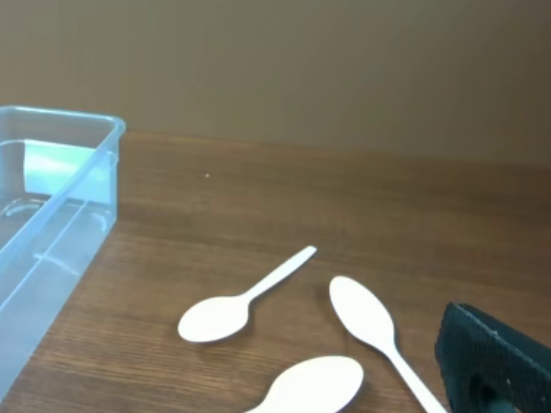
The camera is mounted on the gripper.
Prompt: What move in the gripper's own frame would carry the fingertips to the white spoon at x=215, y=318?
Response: right 3 millimetres; down 179 millimetres; forward 186 millimetres

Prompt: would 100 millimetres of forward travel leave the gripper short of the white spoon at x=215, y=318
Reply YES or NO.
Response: YES

